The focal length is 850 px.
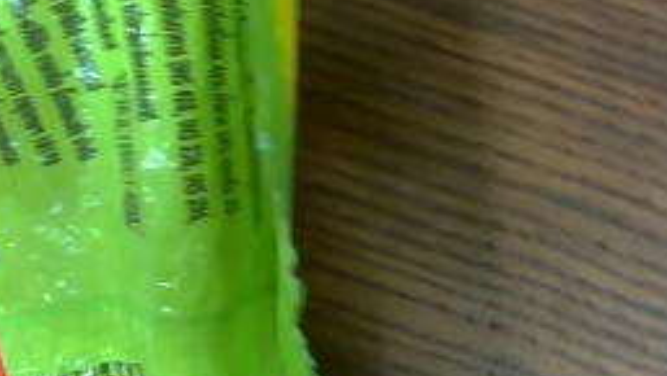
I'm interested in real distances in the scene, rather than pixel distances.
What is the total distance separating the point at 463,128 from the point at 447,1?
0.060 ft

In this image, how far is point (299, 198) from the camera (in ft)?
0.43

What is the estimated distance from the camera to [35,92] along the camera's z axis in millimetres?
94

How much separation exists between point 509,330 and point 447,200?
0.85 inches

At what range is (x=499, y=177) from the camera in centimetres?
13.0

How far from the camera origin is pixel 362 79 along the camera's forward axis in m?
0.13

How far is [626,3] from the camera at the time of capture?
0.13m

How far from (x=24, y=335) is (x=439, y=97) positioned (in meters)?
0.07

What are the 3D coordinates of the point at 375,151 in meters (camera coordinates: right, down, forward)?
(0.005, -0.005, 0.130)

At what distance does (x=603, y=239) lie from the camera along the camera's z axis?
13.1 cm

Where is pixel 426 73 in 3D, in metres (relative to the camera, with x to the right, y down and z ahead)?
(0.013, -0.016, 0.128)

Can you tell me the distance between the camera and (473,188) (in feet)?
0.43

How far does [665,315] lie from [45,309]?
0.286 ft

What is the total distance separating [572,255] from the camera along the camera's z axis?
0.431 ft

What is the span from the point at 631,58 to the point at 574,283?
33mm

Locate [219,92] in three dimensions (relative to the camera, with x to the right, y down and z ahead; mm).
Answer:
(-13, -11, 93)

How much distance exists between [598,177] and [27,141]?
80 mm

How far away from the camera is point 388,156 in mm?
130
